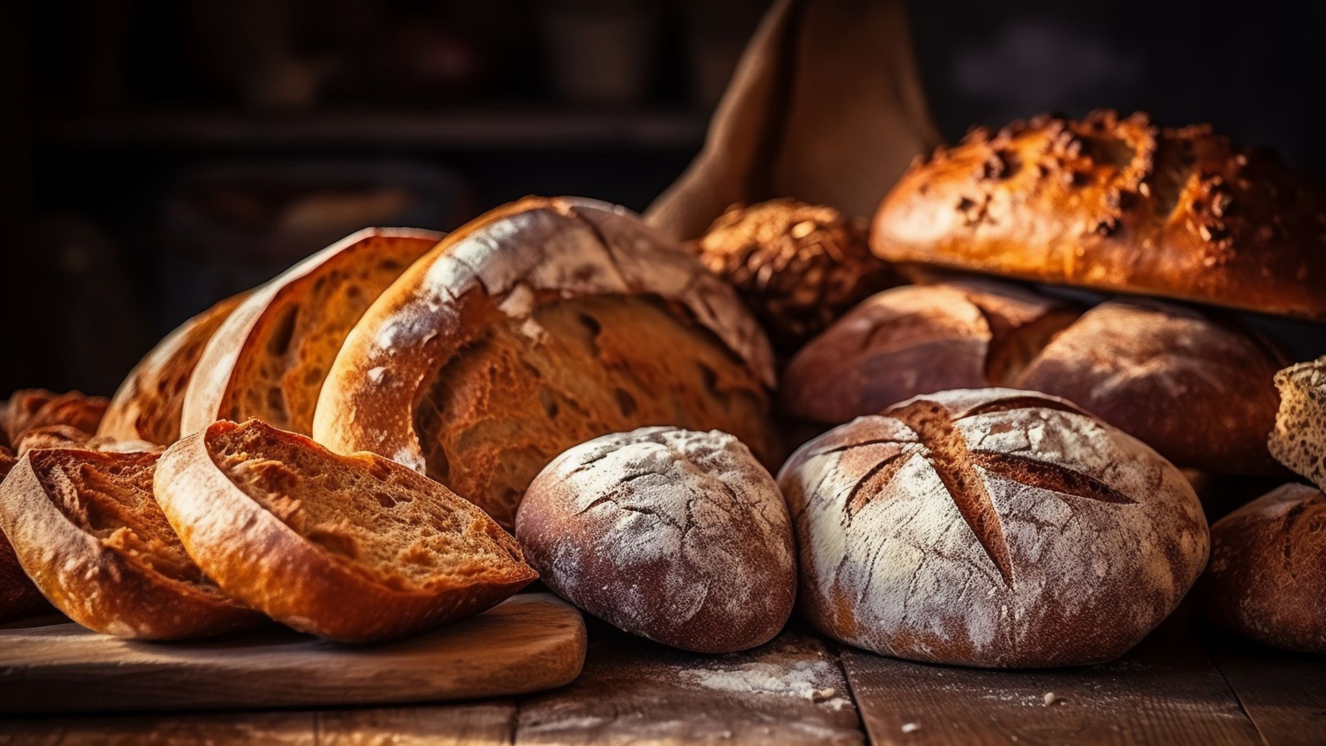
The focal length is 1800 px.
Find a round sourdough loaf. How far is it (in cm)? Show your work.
Location: (544, 349)
Edges: (325, 385), (755, 322)
Apparent size = √((755 - 325)² + (385 - 322)²) = 435 px
Physical size ≈ 21.6 cm
Distance = focal length · physical size / apparent size = 1800 · 21.6 / 435 = 89.4 cm
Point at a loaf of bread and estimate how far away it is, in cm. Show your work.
Location: (1057, 357)
Edges: (806, 345), (1272, 389)
Apparent size = √((1272 - 806)² + (389 - 345)²) = 468 px
Physical size ≈ 23.7 cm
Distance = focal length · physical size / apparent size = 1800 · 23.7 / 468 = 91.2 cm
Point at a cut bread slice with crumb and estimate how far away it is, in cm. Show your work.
Location: (331, 534)
Edges: (157, 478), (517, 590)
Apparent size = √((517 - 157)² + (590 - 478)²) = 377 px
Physical size ≈ 15.2 cm
Distance = focal length · physical size / apparent size = 1800 · 15.2 / 377 = 72.6 cm
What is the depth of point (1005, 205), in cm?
93.9
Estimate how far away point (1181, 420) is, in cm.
87.5
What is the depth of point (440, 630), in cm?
74.9
